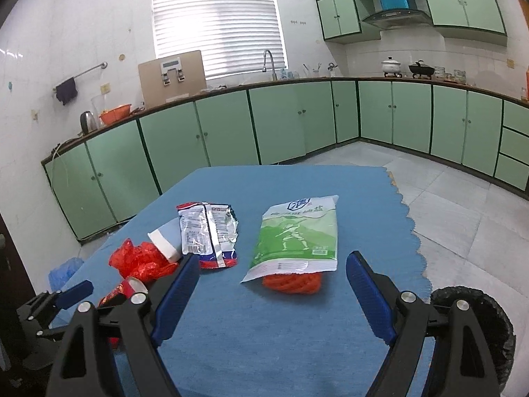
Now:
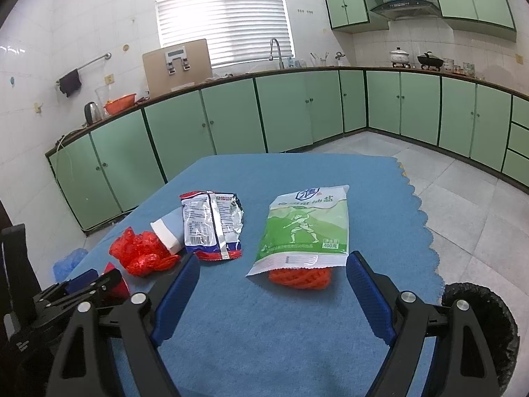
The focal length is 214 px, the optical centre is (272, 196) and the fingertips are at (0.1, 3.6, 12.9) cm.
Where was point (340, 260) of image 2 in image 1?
[330, 265]
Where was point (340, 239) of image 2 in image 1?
[329, 246]
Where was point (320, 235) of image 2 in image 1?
[310, 242]
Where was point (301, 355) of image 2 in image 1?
[294, 355]
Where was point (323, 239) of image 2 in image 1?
[313, 246]
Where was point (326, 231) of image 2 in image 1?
[316, 239]
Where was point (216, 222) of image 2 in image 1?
[212, 232]
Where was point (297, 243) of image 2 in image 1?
[289, 250]
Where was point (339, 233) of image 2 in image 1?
[328, 240]
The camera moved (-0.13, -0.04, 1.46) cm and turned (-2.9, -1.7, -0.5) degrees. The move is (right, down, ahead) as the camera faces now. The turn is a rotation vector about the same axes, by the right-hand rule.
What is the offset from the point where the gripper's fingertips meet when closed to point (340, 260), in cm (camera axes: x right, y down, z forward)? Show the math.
In image 1: (330, 265)
Lens distortion: small
Corrected for the turn = (330, 265) rotated by (2.9, 1.7, 0.5) degrees = (335, 254)
Disparity in y = 254 − 260 = -6 px, too small to triangulate
Depth by eye ≈ 17.4 cm
Right of the camera ≈ 5.9 cm
Down from the camera ≈ 5.6 cm
Offset = (right, down, depth) − fingertips = (5.9, 5.6, 17.4) − (0.1, 3.6, 12.9) = (5.8, 2.0, 4.5) cm
Between the fingers? no
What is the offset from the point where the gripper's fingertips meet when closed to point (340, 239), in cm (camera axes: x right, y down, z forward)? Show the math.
In image 1: (329, 246)
Lens distortion: small
Corrected for the turn = (329, 246) rotated by (2.9, 1.7, 0.5) degrees = (335, 236)
Disparity in x = 335 − 340 = -5 px, too small to triangulate
Depth by eye ≈ 19.4 cm
Right of the camera ≈ 6.4 cm
Down from the camera ≈ 4.1 cm
Offset = (right, down, depth) − fingertips = (6.4, 4.1, 19.4) − (0.1, 3.6, 12.9) = (6.3, 0.5, 6.5) cm
Between the fingers? no
